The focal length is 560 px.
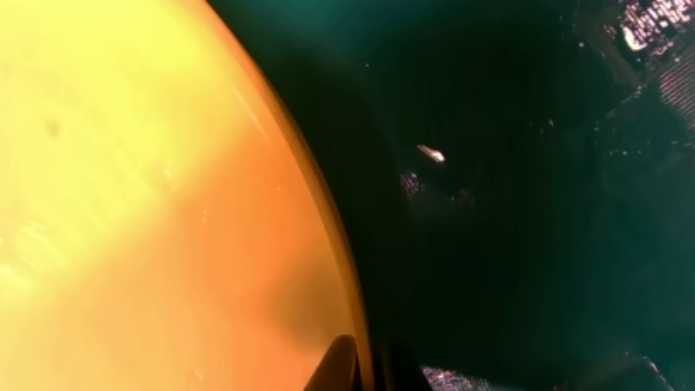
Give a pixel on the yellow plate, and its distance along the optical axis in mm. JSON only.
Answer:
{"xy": [50, 202], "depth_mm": 118}

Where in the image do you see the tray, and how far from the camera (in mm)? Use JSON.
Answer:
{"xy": [82, 185], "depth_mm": 115}

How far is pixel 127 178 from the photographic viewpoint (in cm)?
11.2

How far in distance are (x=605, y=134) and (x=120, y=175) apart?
0.091 m

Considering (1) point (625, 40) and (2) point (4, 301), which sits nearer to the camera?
(1) point (625, 40)

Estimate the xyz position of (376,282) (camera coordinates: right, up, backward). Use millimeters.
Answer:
(6, -16, -106)

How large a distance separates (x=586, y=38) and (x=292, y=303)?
70 mm

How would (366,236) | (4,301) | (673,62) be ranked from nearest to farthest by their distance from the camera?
(673,62)
(366,236)
(4,301)

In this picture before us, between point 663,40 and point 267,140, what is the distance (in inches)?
2.70

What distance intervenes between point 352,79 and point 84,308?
7.6 cm

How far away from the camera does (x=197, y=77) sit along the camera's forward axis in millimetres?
104

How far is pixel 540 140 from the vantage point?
9.2cm

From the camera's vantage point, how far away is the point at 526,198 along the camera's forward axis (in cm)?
9.5

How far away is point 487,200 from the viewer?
0.317ft

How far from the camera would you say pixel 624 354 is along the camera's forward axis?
96mm

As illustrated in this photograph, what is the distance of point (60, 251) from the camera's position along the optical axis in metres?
0.120

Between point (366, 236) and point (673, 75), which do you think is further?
point (366, 236)

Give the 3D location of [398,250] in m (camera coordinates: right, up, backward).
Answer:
(0.010, -0.010, -0.103)

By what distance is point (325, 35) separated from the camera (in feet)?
0.323
